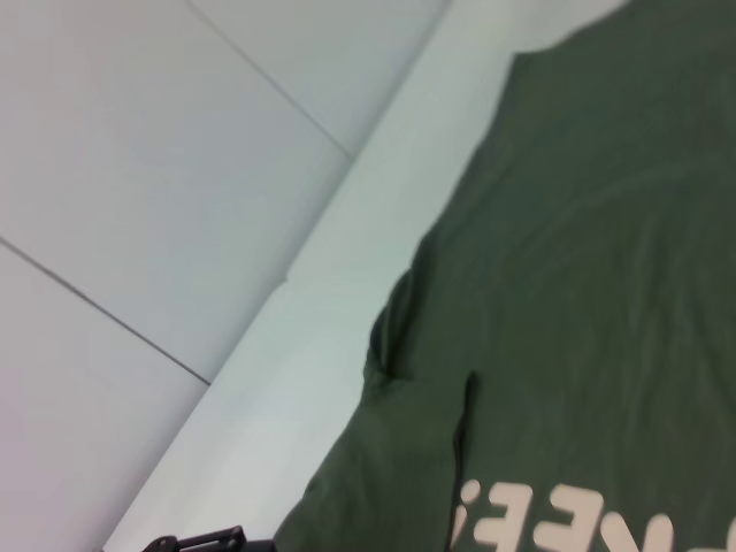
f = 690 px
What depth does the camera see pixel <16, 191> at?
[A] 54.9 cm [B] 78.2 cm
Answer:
B
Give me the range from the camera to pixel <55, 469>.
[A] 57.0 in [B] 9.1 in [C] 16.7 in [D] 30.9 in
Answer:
D
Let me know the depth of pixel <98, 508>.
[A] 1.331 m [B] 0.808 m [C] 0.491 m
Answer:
B
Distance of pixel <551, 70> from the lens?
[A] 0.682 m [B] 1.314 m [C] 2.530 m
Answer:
A
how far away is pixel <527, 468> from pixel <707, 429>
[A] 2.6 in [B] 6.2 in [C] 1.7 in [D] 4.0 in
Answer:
D
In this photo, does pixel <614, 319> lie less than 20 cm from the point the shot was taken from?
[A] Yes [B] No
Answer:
B
